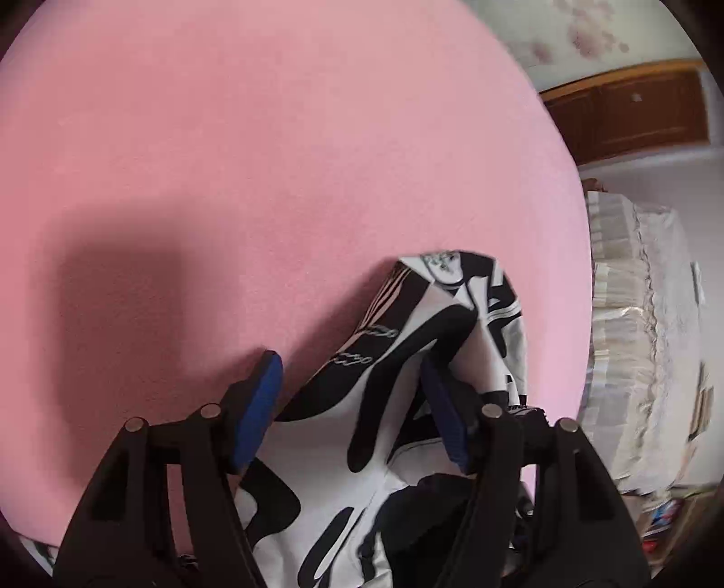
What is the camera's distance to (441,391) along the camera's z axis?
0.302ft

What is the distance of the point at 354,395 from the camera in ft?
0.376

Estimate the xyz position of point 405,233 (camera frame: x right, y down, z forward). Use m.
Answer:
(0.031, -0.040, 0.169)

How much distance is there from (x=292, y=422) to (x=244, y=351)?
3.7 cm

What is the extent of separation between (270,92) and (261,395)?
0.157 meters

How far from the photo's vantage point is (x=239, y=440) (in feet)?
0.216

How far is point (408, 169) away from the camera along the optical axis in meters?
0.175

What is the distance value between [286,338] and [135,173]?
0.356ft

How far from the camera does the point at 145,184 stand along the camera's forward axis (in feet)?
0.296

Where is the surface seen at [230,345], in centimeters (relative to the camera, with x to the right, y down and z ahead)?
(-5.5, 2.1, 11.1)

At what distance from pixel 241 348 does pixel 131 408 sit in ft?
0.201

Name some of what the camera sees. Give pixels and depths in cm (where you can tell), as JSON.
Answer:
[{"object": "fuzzy pink bed", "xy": [271, 135], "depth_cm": 12.4}, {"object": "printed hoodie", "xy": [421, 343]}]

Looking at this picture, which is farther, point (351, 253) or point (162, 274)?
point (351, 253)

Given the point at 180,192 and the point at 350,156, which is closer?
the point at 180,192

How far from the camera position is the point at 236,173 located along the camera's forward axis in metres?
0.114

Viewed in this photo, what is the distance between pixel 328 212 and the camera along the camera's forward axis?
0.141 meters

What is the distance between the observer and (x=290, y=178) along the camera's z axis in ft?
0.424

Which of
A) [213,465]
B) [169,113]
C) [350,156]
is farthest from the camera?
[350,156]
